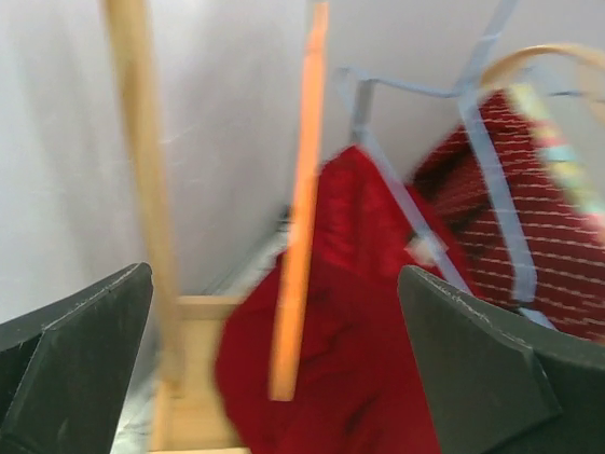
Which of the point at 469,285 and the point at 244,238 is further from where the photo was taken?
the point at 244,238

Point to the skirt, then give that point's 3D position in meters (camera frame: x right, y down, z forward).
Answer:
[373,371], at (0.072, 0.147, 0.436)

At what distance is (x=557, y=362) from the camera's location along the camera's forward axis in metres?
0.07

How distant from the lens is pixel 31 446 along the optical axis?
0.252 ft

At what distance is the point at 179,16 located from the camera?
1.331 feet

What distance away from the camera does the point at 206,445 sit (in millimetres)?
551

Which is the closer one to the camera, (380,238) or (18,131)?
(18,131)

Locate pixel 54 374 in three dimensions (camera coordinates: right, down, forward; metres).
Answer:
(-0.051, 0.031, 0.084)

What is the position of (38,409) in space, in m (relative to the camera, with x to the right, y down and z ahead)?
(-0.051, 0.035, 0.079)

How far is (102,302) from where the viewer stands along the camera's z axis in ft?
0.36

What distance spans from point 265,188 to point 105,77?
458 mm

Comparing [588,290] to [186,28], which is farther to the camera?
[186,28]

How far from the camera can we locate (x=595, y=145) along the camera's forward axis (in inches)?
22.12

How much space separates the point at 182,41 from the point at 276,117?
0.948 feet

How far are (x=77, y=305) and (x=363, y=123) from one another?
2.080 feet

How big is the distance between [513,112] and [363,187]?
17.1cm

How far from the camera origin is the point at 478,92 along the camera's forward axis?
0.50 m

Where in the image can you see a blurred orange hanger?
(298, 232)

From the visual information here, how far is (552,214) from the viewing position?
0.36 meters
